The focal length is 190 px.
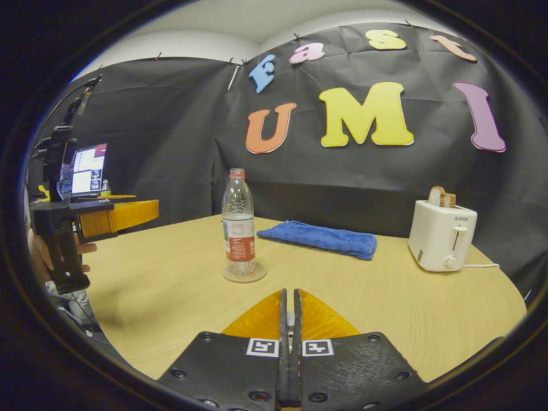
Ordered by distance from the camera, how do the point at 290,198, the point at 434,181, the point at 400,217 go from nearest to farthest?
the point at 434,181, the point at 400,217, the point at 290,198

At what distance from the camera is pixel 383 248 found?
17.67 inches

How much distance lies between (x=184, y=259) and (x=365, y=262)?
45.1cm

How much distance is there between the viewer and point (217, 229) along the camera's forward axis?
0.675 metres

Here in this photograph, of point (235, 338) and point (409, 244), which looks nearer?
point (235, 338)

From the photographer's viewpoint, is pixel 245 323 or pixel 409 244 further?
pixel 409 244

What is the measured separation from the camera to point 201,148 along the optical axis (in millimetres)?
1086

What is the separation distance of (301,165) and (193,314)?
709 millimetres

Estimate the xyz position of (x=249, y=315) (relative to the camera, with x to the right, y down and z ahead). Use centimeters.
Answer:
(-1.8, 8.0, 9.5)

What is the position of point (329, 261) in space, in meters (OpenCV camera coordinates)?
(0.132, 0.154, 0.406)

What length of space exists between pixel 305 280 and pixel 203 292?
0.196 metres

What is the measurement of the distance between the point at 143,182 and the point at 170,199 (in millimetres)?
220

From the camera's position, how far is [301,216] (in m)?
0.769

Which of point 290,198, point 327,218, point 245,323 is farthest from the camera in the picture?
point 290,198

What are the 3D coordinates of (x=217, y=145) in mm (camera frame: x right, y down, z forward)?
(-386, -453, 1109)

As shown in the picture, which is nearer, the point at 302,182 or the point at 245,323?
the point at 245,323

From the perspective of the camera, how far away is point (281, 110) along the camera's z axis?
83.2cm

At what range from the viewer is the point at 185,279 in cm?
31.2

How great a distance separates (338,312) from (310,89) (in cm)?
96.8

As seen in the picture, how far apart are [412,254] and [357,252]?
17.3 cm

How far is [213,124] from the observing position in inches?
43.94

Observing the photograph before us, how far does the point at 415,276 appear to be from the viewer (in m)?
0.272

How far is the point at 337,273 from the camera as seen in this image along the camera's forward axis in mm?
345
